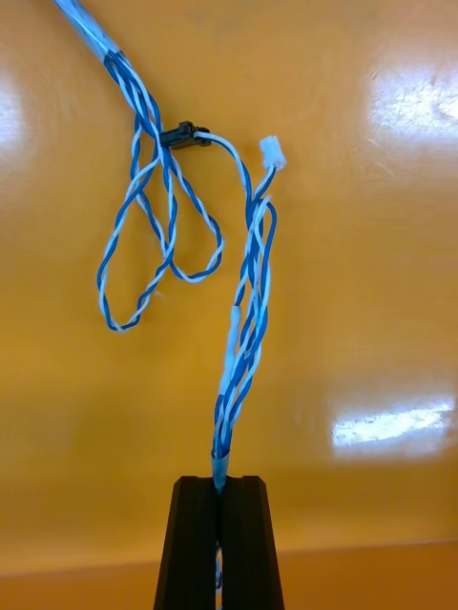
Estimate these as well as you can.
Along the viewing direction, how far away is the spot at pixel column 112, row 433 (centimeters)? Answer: 13.7
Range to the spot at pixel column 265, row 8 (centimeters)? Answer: 9.6
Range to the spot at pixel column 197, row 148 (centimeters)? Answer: 10.6
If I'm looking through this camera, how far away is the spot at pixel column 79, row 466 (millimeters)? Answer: 141
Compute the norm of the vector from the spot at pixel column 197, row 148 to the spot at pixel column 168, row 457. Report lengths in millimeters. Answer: 110
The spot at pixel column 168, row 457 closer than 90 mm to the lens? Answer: nope
